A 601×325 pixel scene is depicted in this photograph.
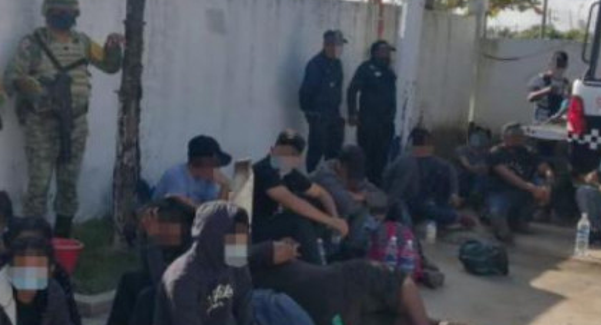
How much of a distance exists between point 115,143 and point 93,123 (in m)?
0.39

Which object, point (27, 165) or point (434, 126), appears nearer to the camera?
point (27, 165)

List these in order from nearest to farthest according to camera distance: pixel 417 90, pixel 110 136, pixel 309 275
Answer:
pixel 309 275, pixel 110 136, pixel 417 90

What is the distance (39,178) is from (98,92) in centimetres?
125

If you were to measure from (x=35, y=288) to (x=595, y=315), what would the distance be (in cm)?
409

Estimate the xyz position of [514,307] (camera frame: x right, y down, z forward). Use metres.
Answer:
(1.50, 1.02, 7.18)

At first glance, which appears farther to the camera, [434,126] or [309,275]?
[434,126]

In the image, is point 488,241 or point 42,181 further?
point 488,241

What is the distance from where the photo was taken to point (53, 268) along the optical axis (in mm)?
4855

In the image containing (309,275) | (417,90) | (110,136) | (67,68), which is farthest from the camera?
(417,90)

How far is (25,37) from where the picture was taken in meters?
6.96

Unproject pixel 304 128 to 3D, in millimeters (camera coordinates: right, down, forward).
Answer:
(37, -380, 11152)

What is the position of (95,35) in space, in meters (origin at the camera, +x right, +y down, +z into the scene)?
(-1.64, -1.02, 7.95)

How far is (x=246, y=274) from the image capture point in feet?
15.9

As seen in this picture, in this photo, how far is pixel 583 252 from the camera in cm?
902

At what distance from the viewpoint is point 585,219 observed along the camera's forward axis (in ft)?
29.8

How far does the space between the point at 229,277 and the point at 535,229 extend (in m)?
5.91

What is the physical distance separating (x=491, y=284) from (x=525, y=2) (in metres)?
20.2

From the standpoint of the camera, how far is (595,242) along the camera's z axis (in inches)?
372

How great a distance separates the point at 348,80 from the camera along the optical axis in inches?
463

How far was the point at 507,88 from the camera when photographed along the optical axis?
1564 cm

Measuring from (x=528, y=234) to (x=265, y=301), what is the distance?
197 inches

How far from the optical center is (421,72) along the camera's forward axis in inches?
542
